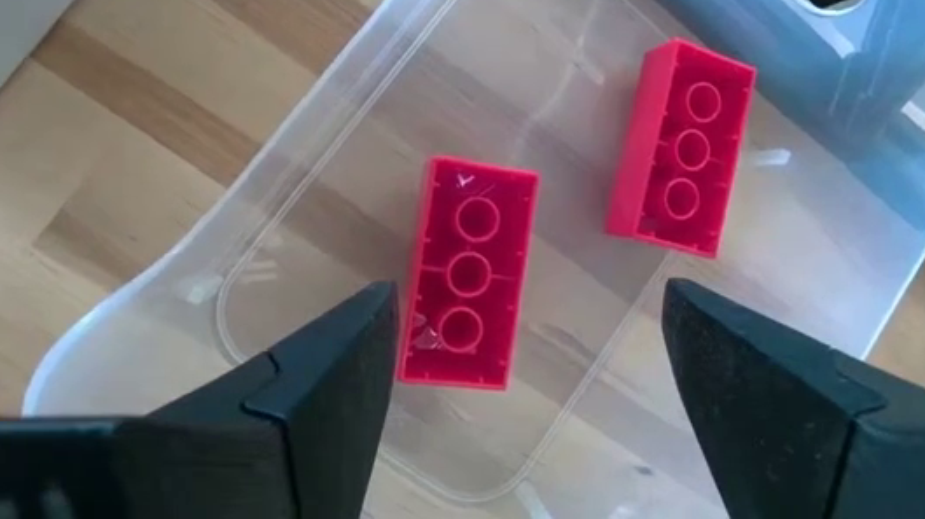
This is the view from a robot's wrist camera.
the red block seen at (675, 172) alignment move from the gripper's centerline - Right: 5.2 cm, up: 0.2 cm
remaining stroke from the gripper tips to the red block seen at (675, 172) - 7.9 cm
